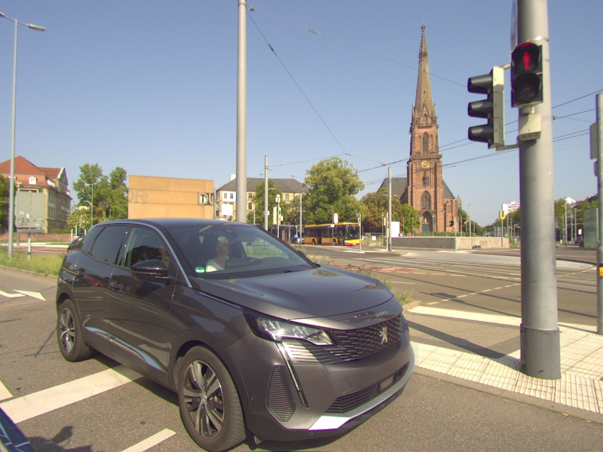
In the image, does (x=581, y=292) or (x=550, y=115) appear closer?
(x=550, y=115)

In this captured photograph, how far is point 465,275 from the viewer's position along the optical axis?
47.6 ft

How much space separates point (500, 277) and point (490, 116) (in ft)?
36.8

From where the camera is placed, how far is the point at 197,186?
42593mm

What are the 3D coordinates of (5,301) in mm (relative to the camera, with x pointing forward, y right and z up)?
(8091, -6546, -1625)

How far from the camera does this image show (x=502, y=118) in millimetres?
4033

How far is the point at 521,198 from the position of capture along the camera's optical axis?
3878 millimetres

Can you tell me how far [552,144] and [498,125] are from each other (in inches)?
20.8

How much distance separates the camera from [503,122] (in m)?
4.02

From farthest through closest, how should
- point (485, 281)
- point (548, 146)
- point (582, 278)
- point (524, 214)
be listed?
point (582, 278) > point (485, 281) > point (524, 214) > point (548, 146)

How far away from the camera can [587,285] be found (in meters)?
11.3

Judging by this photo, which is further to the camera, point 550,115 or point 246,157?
point 246,157

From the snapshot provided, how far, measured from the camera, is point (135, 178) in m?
39.9

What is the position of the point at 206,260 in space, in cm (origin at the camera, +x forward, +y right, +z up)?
(479, -123, -42)

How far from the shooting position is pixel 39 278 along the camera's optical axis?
38.9 ft

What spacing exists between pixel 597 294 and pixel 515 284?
207cm

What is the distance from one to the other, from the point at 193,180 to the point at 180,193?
6.50ft

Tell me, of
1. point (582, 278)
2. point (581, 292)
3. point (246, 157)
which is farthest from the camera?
point (582, 278)

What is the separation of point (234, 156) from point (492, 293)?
24.1 ft

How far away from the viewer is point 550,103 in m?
3.81

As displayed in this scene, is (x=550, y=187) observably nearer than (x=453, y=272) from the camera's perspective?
Yes

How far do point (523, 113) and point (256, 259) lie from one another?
3110 millimetres

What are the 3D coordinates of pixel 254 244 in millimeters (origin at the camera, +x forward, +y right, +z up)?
(4365, -549, -205)
